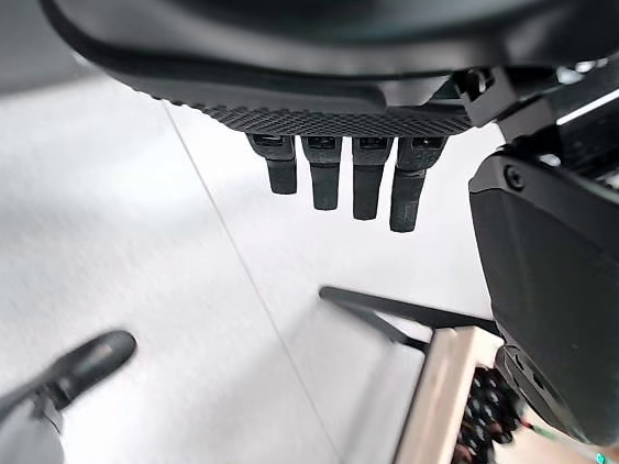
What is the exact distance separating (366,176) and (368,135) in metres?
0.065

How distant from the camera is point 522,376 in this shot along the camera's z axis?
0.275ft

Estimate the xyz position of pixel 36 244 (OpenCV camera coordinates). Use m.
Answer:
(-0.372, 0.018, 0.498)

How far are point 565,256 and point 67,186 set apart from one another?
1.987ft

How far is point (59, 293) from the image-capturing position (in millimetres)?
510

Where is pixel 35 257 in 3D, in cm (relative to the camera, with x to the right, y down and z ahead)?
(-37.3, 3.6, 49.8)

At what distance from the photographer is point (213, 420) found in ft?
1.985

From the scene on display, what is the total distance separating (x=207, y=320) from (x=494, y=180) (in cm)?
60.7

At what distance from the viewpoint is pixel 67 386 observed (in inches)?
19.17

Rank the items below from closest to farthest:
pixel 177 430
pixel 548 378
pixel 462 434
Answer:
pixel 548 378 → pixel 462 434 → pixel 177 430

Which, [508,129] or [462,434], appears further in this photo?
[462,434]

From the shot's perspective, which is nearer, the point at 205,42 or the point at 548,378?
the point at 205,42

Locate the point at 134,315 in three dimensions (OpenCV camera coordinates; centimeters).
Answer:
(-27.1, 13.1, 55.4)

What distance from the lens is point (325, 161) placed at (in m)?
0.151

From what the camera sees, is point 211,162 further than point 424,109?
Yes

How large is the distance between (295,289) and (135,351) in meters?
0.293

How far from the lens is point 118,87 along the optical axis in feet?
1.781

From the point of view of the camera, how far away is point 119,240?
0.547 meters

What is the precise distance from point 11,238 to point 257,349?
40.6 centimetres

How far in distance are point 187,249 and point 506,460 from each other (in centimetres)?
57.7

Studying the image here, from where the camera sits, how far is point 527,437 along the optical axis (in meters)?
0.443

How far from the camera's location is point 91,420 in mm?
522

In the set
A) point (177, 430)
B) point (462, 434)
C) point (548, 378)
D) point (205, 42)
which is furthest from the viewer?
point (177, 430)
